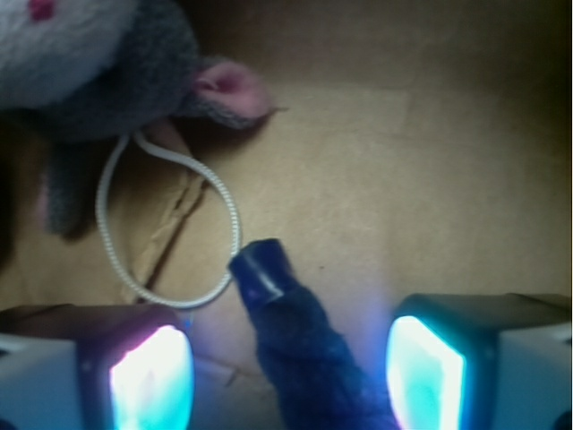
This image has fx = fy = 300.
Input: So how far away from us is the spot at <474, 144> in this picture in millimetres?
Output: 68
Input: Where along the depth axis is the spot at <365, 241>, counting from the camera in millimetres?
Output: 67
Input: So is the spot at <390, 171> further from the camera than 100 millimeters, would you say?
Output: Nope
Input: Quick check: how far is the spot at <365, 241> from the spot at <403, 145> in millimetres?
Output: 25
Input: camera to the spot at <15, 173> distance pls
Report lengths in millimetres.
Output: 81
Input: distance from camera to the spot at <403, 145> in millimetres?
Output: 71
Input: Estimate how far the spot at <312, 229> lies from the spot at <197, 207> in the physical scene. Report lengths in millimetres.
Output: 29
